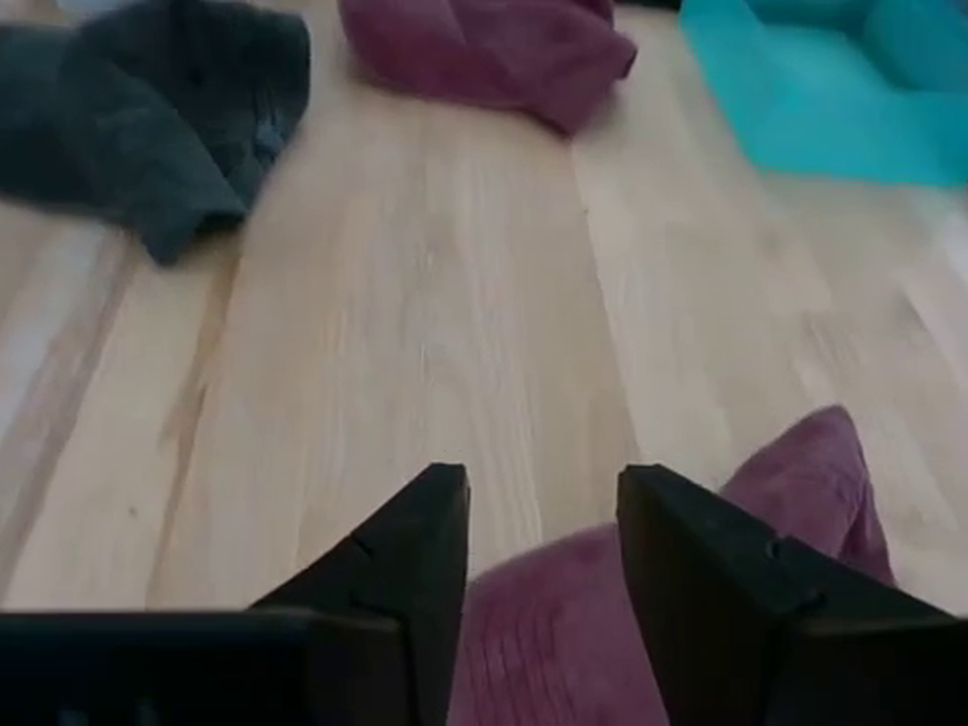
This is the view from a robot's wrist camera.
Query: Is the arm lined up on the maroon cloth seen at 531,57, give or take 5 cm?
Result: No.
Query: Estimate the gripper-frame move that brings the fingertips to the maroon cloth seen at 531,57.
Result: Right: 2.1 cm, then up: 9.5 cm, then forward: 37.8 cm.
